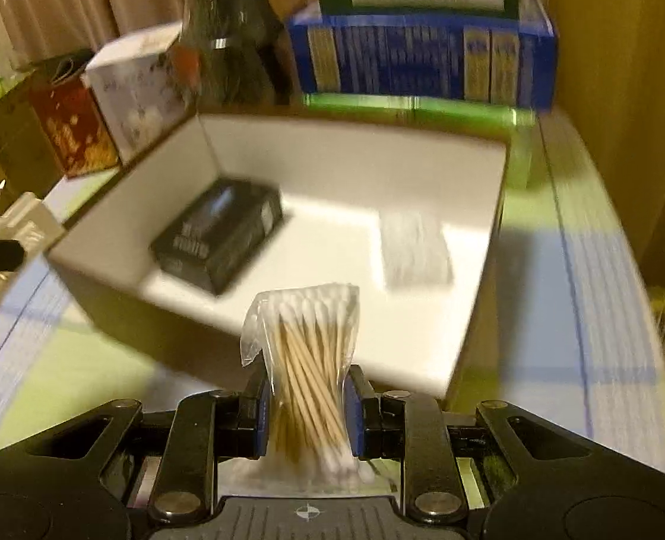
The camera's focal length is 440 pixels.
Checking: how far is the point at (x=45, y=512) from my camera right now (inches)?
That's 1.8 in.
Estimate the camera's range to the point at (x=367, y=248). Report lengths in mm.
439 mm from the camera.
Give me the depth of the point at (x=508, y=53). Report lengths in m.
Approximately 0.374 m.
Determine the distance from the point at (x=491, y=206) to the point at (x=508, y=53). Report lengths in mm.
My estimate is 155 mm.
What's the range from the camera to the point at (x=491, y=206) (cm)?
Approximately 40.1 cm.
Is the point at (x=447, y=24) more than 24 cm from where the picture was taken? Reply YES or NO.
YES
